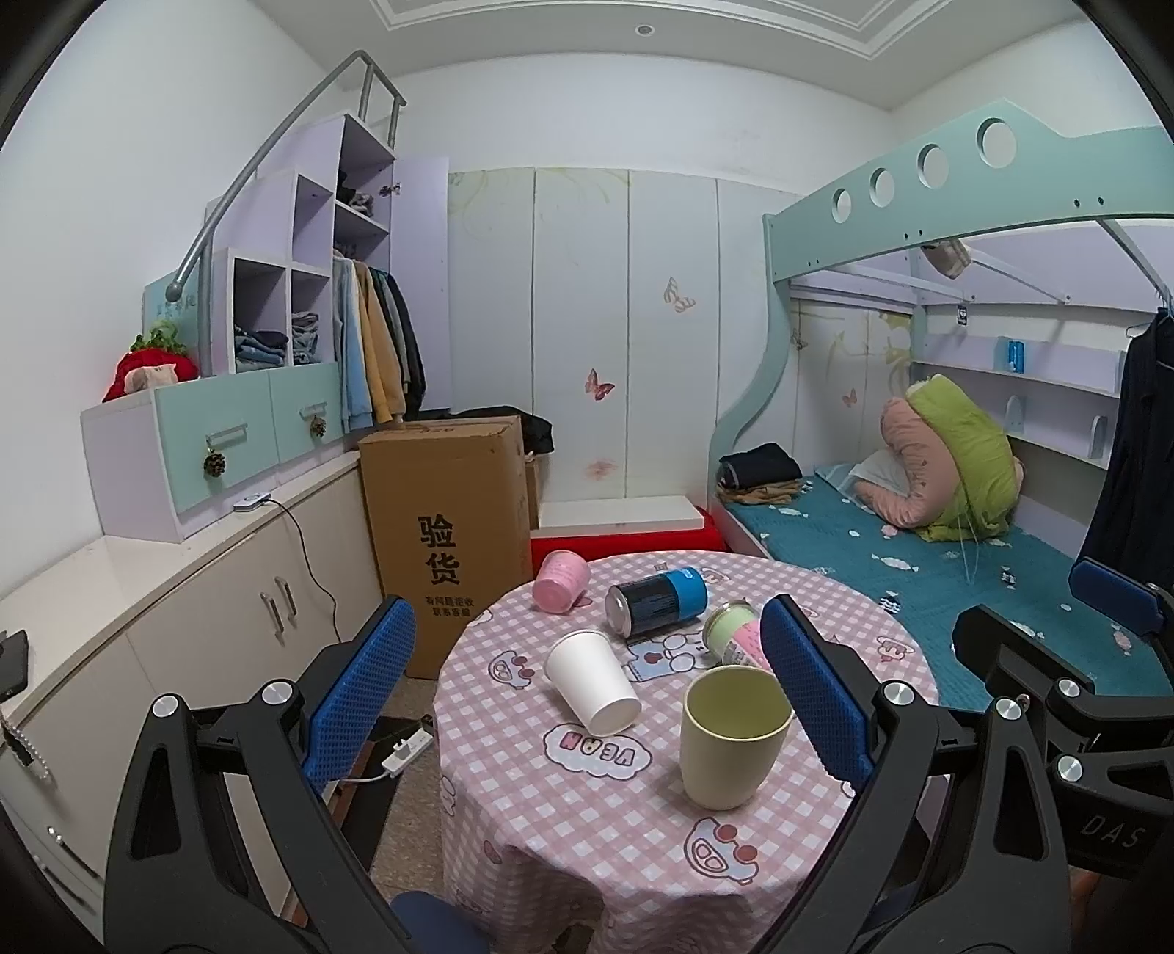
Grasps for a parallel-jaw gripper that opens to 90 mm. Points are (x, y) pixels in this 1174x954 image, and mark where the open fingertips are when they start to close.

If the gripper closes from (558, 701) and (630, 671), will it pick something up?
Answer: Yes

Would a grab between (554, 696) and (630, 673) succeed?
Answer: Yes

